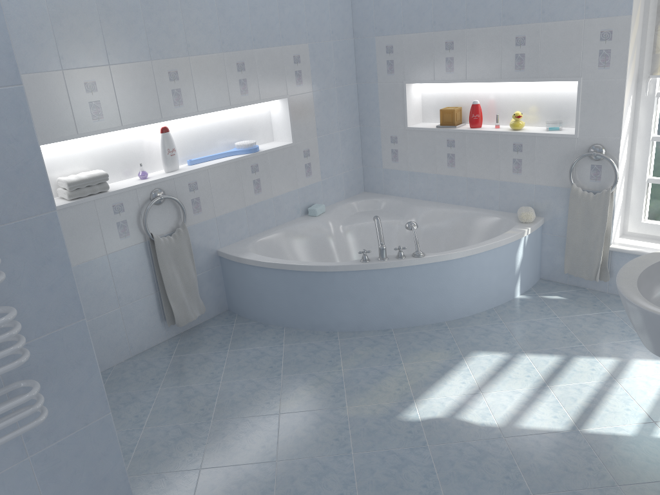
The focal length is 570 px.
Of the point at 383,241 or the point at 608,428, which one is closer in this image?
the point at 608,428

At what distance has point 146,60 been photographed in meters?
3.20

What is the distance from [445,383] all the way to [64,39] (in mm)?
2585

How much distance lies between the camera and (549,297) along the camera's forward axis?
370 centimetres

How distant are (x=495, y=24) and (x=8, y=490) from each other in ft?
11.5

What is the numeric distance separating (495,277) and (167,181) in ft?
6.89

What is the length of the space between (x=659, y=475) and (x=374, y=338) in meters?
1.60

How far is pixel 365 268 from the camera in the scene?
132 inches

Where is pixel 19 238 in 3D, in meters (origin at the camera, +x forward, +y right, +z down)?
(1.51, -0.82, -0.02)

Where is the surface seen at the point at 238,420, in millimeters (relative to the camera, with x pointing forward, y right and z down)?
(2783, -444, 842)

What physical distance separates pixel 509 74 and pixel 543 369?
1879 mm

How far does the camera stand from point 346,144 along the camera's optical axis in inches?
179

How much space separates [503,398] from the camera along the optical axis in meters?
2.76

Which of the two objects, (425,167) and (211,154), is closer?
(211,154)

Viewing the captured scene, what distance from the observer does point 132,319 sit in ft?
11.2

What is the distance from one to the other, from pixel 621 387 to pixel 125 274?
2.71 meters

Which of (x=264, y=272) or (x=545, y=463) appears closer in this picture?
(x=545, y=463)

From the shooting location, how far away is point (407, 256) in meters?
3.38

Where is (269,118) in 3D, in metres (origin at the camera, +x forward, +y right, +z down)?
(4.17, -0.44, -0.94)

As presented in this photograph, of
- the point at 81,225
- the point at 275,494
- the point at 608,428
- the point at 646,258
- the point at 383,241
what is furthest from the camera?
the point at 383,241

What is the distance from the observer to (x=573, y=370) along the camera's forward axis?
9.60 feet

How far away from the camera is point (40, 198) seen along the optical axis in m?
1.53

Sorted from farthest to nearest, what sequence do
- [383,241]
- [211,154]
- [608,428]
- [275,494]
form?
[211,154], [383,241], [608,428], [275,494]
